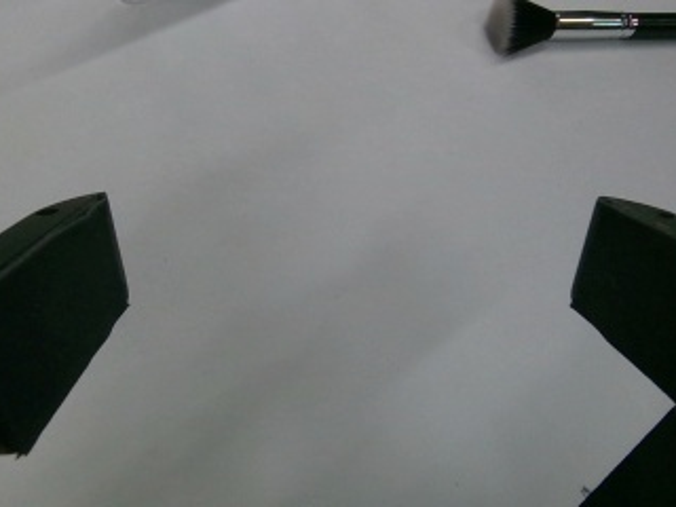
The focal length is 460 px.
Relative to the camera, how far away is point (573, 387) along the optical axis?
16.7 centimetres

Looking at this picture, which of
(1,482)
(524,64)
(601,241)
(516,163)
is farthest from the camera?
(524,64)

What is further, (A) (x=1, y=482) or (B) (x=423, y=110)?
(B) (x=423, y=110)

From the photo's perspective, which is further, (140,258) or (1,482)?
(140,258)

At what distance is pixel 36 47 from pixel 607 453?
29.5cm

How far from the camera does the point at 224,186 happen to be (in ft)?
0.624

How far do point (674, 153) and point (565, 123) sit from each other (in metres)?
0.052

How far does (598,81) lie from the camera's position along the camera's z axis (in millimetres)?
237

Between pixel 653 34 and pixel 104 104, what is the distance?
283 mm

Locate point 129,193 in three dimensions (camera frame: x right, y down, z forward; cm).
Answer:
(-8.5, -2.5, 18.5)

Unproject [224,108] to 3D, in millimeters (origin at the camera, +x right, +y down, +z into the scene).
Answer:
(-52, -66, 208)

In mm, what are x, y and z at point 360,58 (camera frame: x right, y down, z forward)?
(11, -98, 230)

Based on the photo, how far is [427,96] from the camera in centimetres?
22.3

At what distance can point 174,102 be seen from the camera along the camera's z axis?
8.15 inches

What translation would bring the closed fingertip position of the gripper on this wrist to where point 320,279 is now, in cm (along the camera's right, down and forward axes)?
(-0.8, 1.5, 6.8)

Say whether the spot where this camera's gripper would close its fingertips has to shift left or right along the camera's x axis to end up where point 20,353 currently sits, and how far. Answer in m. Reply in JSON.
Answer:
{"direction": "left", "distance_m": 0.045}

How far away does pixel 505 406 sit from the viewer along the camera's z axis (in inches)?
6.36

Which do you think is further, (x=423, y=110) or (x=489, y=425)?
(x=423, y=110)

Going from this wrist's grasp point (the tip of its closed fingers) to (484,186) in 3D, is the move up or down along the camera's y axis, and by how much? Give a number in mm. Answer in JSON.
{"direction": "up", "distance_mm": 24}

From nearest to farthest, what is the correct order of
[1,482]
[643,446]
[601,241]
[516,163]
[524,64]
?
1. [601,241]
2. [1,482]
3. [643,446]
4. [516,163]
5. [524,64]

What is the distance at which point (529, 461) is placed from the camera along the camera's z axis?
154mm

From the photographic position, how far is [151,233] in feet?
0.583

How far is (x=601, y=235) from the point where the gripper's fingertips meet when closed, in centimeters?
5.2

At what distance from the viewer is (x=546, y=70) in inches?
9.34

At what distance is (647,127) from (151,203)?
23.3 cm

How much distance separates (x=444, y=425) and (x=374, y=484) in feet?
0.100
